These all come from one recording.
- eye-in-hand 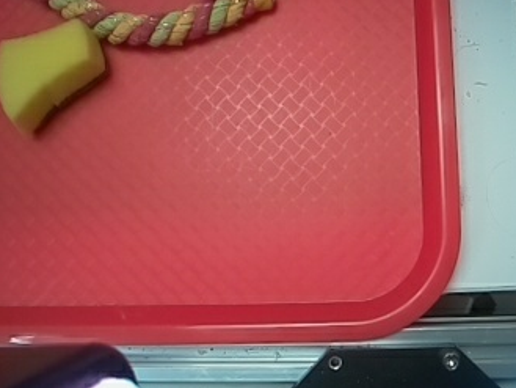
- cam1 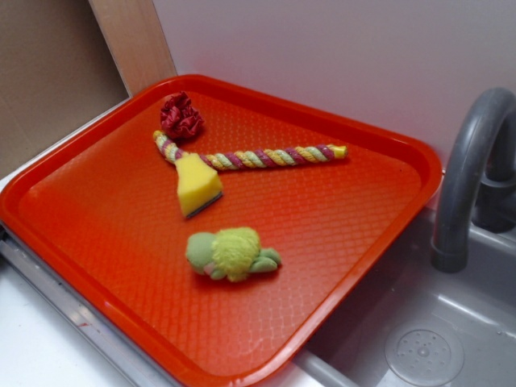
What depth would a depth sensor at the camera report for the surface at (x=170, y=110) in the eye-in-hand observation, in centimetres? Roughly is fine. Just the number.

30

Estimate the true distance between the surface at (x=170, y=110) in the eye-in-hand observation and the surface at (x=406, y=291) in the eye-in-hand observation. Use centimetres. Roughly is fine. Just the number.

16

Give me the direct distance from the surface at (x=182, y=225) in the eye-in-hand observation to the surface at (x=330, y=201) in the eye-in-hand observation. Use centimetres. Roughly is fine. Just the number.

8

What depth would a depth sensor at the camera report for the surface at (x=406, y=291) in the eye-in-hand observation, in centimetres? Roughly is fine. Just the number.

27

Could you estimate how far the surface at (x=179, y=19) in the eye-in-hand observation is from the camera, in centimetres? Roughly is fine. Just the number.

29

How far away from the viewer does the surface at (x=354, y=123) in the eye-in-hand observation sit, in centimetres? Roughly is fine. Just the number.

28

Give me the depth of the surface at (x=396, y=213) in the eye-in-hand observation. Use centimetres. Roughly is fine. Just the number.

28

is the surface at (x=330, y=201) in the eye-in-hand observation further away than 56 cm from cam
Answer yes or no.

No

